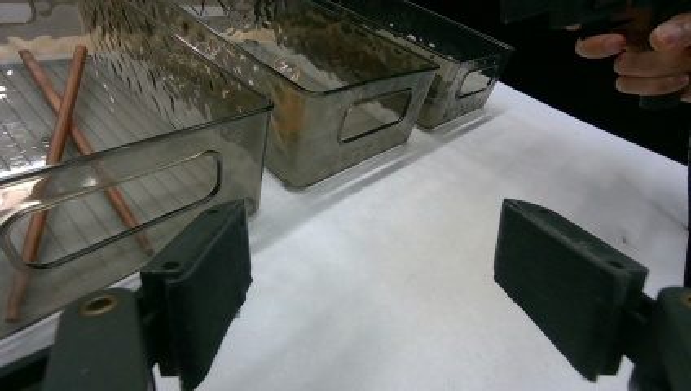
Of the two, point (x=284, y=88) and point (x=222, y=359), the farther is point (x=284, y=88).
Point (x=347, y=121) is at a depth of 34.9 cm.
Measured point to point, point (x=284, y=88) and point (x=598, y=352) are 19.4 cm apart.
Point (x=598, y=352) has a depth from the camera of 6.9 cm.
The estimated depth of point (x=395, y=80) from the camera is 25.8 cm.
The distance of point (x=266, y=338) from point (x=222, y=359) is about 2.1 cm.
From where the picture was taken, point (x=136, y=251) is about 16.7 cm away.
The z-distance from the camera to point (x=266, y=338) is 16.9 cm.
